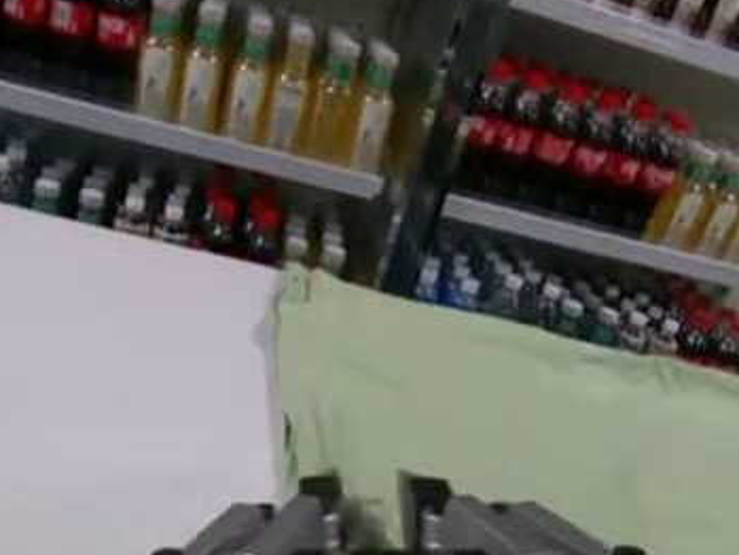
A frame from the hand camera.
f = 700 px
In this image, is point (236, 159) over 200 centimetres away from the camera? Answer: No.
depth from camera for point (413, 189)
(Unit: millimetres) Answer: 1154 millimetres.
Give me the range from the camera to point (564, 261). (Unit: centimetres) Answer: 160.2 centimetres.
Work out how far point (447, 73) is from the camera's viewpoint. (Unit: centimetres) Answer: 109.5 centimetres.
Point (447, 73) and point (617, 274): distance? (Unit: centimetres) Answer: 75.3 centimetres.
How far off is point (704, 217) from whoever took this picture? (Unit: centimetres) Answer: 136.8 centimetres.
